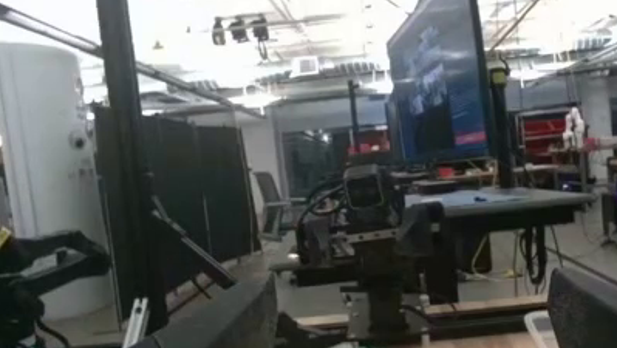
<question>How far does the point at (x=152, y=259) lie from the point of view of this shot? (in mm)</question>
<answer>The depth is 773mm.</answer>
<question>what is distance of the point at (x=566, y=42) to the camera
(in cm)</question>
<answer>Estimated at 500.9cm.</answer>
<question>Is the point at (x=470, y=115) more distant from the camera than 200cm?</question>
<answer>no</answer>
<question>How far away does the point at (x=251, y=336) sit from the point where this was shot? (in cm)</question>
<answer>Estimated at 8.9cm.</answer>
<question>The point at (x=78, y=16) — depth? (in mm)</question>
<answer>I'd say 4369mm.</answer>
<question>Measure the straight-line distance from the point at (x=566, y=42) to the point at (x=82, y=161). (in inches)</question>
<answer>Just about 186.0in.</answer>
